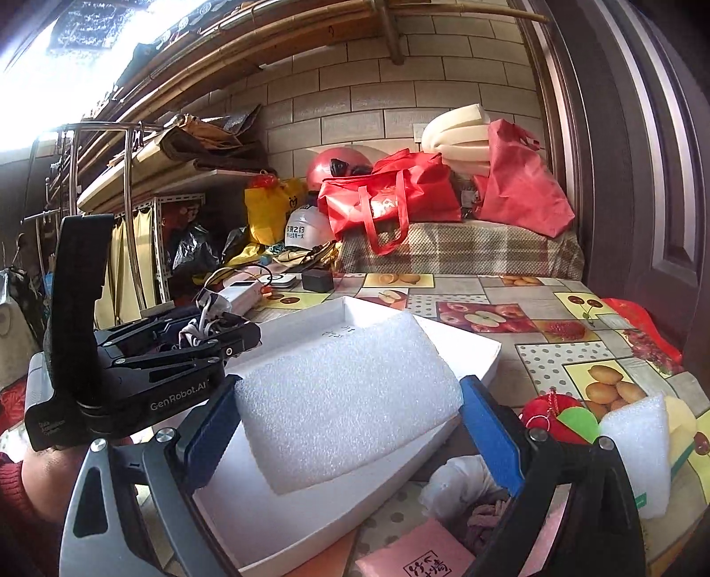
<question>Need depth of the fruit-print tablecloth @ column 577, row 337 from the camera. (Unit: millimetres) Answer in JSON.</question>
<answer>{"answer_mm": 306}</answer>
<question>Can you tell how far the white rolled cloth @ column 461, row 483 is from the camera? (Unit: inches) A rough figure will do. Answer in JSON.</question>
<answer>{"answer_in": 5}</answer>
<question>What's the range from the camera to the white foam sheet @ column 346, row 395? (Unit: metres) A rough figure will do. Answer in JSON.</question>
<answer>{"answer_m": 0.10}</answer>
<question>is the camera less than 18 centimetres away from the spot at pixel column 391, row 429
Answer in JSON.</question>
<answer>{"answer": true}</answer>
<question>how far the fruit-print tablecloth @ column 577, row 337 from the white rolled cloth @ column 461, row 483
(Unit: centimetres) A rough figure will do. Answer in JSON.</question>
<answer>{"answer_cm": 34}</answer>
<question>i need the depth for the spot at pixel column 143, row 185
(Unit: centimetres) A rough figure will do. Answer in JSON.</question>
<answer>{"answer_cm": 76}</answer>
